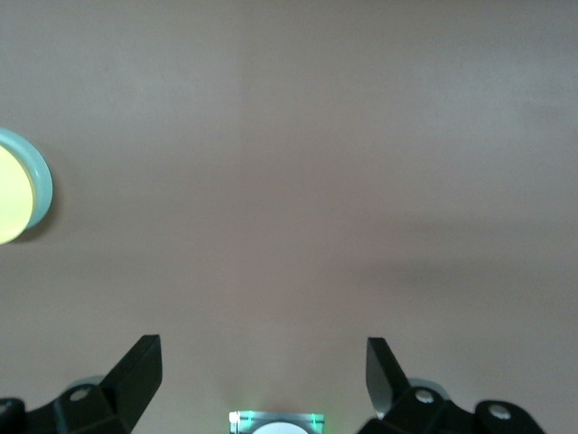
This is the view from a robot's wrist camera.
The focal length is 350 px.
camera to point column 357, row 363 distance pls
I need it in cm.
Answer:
The camera is 68 cm from point column 357, row 363.
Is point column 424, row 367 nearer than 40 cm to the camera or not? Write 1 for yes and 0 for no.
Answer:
0
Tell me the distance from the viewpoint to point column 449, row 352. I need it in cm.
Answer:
Looks like 67 cm.
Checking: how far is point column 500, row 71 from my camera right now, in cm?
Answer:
Close to 56 cm.
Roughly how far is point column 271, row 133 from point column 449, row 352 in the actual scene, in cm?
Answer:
It comes to 53 cm.
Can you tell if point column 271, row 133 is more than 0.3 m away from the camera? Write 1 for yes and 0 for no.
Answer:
1
